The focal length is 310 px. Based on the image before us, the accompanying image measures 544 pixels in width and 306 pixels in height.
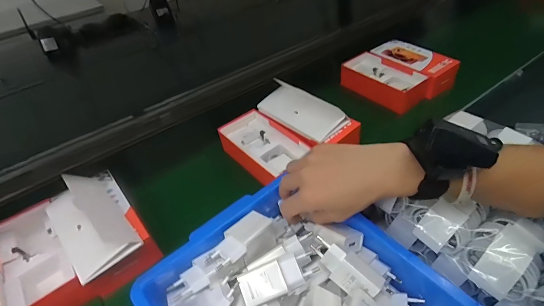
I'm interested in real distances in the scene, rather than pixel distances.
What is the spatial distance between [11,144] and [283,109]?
91.2 centimetres

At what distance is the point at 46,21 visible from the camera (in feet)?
3.46

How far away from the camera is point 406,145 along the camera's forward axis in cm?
30.5

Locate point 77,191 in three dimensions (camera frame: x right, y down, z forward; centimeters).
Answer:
(-27.8, 5.7, 47.1)

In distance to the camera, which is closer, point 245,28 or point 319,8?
point 245,28

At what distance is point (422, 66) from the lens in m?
0.65

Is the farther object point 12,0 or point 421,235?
point 12,0

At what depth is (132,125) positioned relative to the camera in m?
0.72

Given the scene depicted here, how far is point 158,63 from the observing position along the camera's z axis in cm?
113.3

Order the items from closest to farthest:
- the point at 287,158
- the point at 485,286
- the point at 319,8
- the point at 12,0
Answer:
the point at 485,286 → the point at 287,158 → the point at 12,0 → the point at 319,8

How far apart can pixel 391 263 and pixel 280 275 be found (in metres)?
0.13

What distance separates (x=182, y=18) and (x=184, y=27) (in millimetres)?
32

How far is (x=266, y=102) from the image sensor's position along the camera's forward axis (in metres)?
0.61

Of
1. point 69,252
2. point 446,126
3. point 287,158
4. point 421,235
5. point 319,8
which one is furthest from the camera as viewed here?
point 319,8

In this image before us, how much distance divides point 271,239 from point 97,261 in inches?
8.90

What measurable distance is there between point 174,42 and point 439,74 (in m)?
0.88

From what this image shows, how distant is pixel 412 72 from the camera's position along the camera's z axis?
65.6 centimetres

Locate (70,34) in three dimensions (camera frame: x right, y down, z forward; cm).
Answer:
(-64.7, -38.1, 108.0)

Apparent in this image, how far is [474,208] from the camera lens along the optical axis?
13.08 inches

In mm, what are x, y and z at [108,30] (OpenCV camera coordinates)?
(-543, -409, 1109)

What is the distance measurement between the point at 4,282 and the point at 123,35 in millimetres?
893

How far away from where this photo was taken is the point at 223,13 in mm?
1049

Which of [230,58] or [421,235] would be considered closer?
[421,235]
